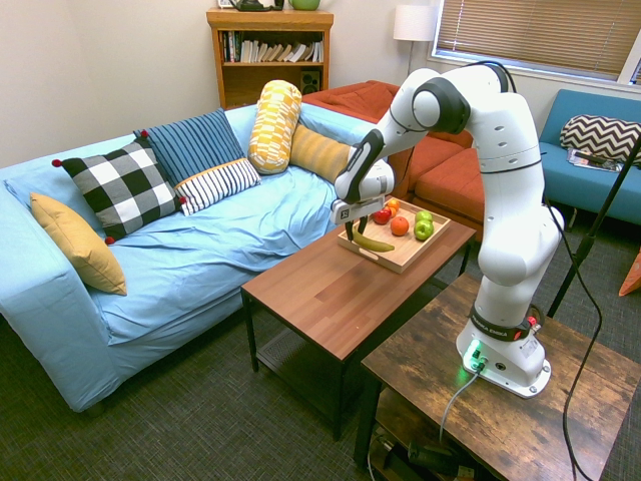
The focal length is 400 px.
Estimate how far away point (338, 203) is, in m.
1.25
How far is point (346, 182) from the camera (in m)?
1.09
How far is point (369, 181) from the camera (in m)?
1.10
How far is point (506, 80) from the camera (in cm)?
80.4
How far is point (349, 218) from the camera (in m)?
1.29
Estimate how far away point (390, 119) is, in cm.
95.1
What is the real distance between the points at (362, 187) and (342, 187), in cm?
5.9
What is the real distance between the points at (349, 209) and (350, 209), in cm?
0.4
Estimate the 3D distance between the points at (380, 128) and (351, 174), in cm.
15.2
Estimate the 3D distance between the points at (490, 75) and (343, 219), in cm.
62.0
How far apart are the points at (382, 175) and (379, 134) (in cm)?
17.5
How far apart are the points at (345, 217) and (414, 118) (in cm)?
45.0
